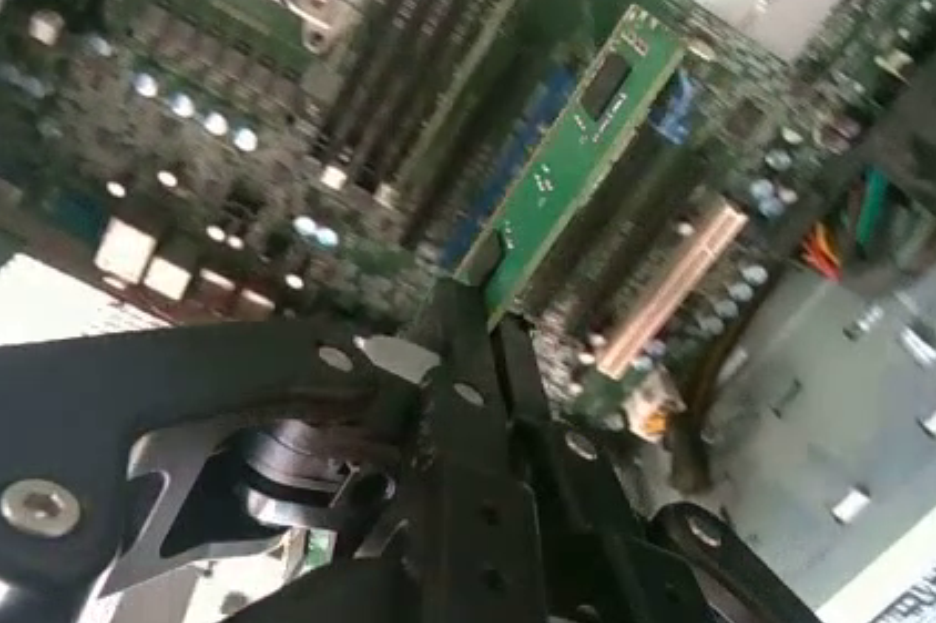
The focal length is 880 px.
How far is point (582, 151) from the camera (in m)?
0.162
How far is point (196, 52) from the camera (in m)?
0.325
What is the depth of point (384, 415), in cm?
12.3
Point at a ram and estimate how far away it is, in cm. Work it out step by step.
Pixel: (595, 127)
Edges: (485, 289), (663, 23)
Size in the image = √((663 − 485)² + (289 − 23)²) = 320 px
Physical size ≈ 5.7 cm
Distance = focal length × physical size ÷ size in the image = 880 × 5.7 ÷ 320 = 15.7 cm
